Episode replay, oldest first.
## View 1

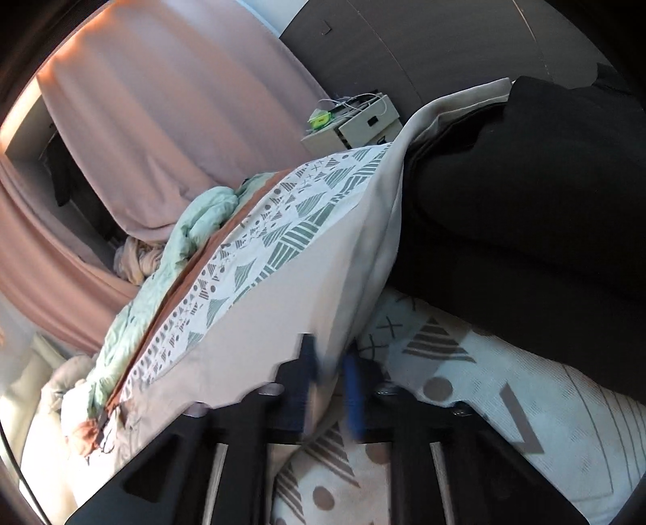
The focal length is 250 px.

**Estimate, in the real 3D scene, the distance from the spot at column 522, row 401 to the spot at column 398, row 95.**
Around 145.2 centimeters.

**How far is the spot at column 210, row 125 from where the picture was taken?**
Around 105.0 centimeters.

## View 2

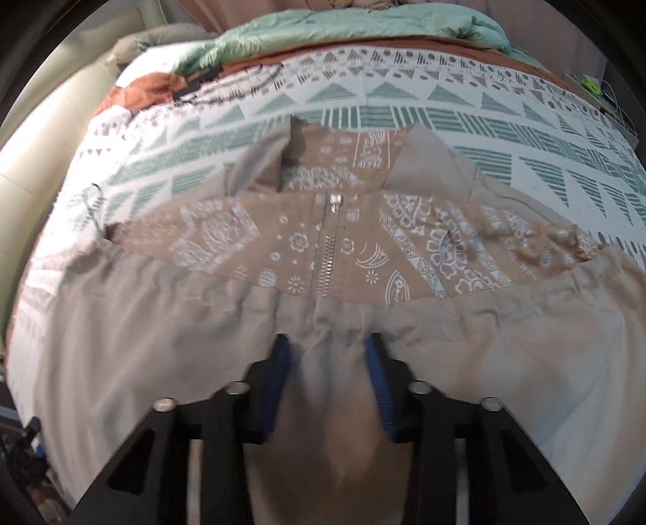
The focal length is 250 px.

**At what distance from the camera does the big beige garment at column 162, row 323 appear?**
Around 14.0 centimeters.

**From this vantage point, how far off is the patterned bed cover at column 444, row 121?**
Around 22.2 centimeters.

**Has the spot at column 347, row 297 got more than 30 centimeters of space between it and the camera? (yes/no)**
No.

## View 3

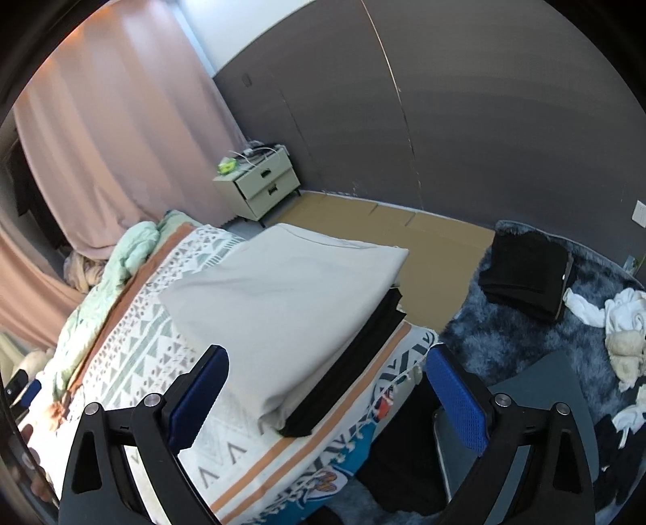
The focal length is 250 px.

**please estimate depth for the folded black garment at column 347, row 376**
Around 33.4 centimeters.

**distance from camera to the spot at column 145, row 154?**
Around 116.8 centimeters.

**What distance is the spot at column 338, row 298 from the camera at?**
Around 33.1 centimeters.

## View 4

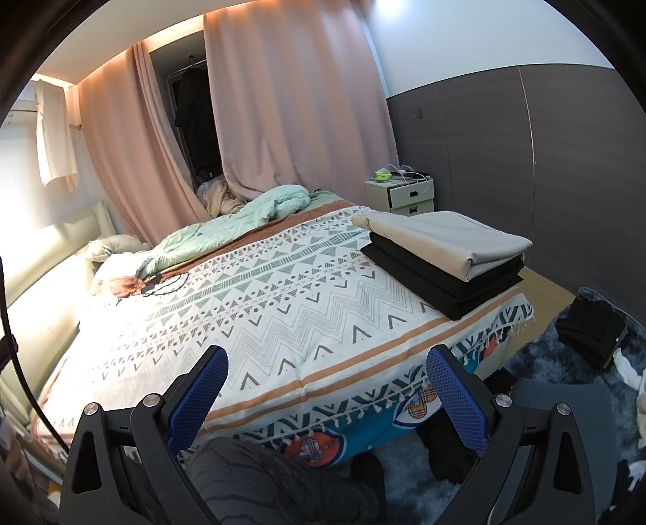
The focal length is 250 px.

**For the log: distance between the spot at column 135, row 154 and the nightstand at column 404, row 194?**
Around 215.8 centimeters.

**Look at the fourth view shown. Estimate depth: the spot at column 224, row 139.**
Around 152.0 centimeters.

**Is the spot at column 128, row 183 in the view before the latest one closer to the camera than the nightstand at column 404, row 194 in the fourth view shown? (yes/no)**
Yes.

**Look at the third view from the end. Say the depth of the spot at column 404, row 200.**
Around 14.4 centimeters.

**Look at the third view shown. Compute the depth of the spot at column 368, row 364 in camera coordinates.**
Around 36.9 centimeters.

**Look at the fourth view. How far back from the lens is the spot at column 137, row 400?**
Around 42.4 centimeters.

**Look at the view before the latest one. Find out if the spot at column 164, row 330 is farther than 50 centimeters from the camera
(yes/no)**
Yes.

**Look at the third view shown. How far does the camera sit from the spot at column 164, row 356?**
Around 55.9 centimeters.

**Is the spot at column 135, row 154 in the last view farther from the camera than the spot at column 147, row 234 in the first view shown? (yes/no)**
Yes.

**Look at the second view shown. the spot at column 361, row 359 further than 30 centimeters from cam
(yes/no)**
No.

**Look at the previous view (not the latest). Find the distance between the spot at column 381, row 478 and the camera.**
Around 49.7 centimeters.

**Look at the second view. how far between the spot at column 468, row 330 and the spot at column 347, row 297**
Around 6.6 centimeters.

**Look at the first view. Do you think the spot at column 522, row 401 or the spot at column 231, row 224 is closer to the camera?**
The spot at column 522, row 401.

